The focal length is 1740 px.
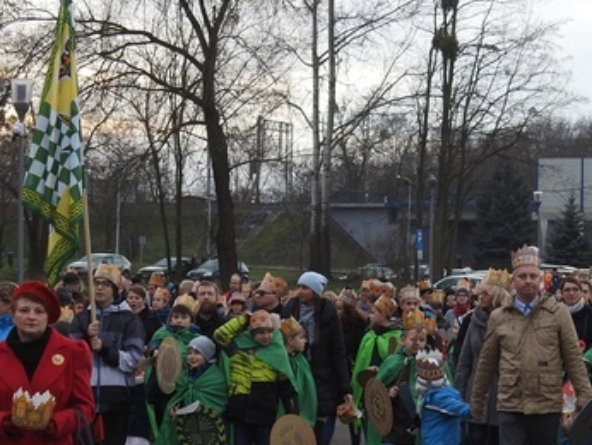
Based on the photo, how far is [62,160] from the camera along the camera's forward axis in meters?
13.7

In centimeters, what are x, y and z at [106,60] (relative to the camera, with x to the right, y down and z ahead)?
(-361, -309, 3362)

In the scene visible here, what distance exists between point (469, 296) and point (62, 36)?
381 inches

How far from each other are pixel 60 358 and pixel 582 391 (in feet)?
14.8

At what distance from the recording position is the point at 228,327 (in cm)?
1338

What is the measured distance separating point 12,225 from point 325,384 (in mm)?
54037

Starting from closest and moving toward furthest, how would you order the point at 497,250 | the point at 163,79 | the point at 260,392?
1. the point at 260,392
2. the point at 163,79
3. the point at 497,250

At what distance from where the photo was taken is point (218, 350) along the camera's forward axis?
13.5 metres

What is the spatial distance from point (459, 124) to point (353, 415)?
31.2 meters

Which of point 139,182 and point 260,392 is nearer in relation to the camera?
point 260,392

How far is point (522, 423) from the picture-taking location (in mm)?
11811

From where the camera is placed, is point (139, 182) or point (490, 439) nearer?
point (490, 439)

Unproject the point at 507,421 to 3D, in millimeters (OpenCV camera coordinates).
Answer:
(1444, 1362, 11801)

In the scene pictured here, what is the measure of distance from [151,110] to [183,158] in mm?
9668

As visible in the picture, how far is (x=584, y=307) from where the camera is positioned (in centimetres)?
1591

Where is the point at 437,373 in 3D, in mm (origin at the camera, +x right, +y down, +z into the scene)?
(1039, 1115, 12753)

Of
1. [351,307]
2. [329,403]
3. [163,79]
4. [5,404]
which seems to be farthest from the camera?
[163,79]

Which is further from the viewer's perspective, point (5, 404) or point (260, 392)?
point (260, 392)

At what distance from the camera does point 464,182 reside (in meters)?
46.9

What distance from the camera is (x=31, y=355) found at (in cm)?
854

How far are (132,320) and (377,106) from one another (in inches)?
1015

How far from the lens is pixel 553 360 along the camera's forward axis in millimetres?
11749

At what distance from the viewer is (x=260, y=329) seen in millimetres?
13341
